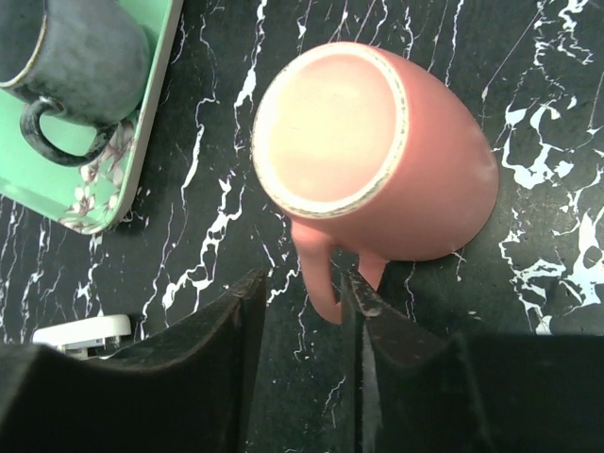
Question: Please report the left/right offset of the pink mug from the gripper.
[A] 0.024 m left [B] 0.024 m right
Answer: [B] 0.024 m right

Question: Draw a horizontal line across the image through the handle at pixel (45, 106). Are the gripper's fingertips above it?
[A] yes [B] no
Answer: [B] no

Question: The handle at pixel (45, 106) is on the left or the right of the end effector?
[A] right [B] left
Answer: [B] left

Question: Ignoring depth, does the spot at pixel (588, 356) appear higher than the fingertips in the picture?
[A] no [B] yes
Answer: [A] no

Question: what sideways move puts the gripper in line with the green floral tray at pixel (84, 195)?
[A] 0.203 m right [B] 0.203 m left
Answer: [B] 0.203 m left

